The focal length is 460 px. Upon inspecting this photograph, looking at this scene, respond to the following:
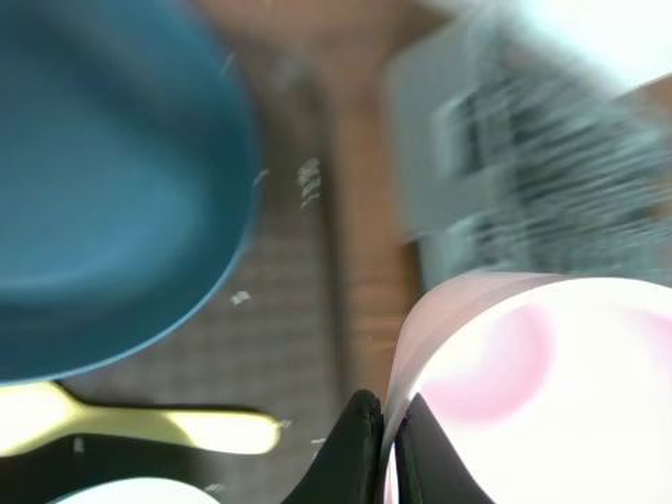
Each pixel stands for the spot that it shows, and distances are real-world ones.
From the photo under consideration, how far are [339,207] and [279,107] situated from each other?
84 millimetres

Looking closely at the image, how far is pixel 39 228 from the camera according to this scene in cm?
23.1

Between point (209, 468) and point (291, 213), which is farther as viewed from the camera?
point (291, 213)

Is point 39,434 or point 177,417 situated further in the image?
point 177,417

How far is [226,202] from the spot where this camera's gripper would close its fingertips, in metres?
0.18

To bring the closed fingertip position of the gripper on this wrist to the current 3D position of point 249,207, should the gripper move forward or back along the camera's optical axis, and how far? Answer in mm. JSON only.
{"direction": "forward", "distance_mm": 151}

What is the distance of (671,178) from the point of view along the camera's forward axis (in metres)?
0.65

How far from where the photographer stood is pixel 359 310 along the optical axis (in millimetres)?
345

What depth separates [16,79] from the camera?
23.6 centimetres

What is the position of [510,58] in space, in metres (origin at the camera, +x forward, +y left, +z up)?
(0.404, -0.160, 0.179)

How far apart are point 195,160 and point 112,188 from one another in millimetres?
45

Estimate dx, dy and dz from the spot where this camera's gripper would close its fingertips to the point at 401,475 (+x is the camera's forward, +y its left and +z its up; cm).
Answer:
(-3.0, -0.1, 0.2)

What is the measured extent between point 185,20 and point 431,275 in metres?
0.24

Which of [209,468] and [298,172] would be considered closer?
[209,468]

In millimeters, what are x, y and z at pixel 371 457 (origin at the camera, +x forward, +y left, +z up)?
(68, -5, -31)

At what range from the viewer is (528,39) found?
1.237 ft

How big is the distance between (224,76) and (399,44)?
0.765 ft

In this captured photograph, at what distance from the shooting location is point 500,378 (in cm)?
14.6

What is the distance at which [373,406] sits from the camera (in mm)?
84

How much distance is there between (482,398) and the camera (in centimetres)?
14.9

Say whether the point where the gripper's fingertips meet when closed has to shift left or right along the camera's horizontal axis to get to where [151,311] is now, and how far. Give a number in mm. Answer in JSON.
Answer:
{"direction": "left", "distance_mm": 95}

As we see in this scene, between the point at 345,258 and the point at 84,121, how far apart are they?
18.2cm

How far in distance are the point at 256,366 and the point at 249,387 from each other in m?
0.01

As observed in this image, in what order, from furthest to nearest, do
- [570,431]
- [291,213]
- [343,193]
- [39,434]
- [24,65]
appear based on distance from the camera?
1. [343,193]
2. [291,213]
3. [24,65]
4. [39,434]
5. [570,431]

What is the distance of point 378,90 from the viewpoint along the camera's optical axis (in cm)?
39.6

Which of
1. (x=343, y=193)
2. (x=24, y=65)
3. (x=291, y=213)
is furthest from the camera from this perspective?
(x=343, y=193)

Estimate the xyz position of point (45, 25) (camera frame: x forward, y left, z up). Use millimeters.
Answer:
(246, 147, 115)
